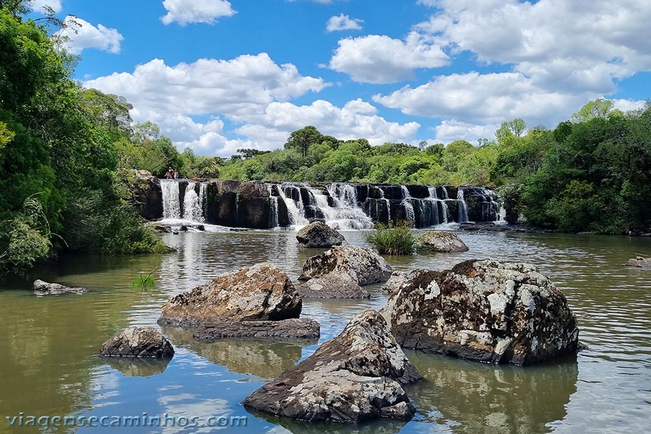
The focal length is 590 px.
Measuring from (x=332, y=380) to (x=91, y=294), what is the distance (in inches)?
354

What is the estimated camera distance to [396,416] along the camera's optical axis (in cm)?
603

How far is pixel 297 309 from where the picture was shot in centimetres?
1053

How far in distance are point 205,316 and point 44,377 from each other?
3294 millimetres

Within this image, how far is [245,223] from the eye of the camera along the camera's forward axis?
45750 millimetres

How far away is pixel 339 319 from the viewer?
10922 millimetres

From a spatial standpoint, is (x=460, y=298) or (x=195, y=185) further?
(x=195, y=185)

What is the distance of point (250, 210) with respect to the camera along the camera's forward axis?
45844 mm

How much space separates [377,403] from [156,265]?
14814mm

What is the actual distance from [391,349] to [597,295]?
8860mm

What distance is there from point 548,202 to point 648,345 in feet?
135

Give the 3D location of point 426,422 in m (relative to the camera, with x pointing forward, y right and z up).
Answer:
(6.01, 1.03, -2.10)

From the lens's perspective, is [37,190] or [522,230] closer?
[37,190]

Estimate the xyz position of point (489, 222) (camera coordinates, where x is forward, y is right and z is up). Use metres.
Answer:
(51.12, 14.17, -0.50)

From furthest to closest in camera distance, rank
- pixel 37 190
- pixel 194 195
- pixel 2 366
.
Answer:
pixel 194 195 → pixel 37 190 → pixel 2 366

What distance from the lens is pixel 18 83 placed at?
1513 centimetres

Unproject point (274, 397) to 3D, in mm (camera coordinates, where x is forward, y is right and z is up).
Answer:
(6297, -539, -1925)

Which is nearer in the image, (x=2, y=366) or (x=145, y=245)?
(x=2, y=366)

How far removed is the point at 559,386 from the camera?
23.8 ft

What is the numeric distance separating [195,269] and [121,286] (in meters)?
3.98

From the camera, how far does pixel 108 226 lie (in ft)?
78.2

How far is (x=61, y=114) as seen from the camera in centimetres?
1792

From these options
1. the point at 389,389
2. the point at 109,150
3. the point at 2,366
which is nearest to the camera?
the point at 389,389
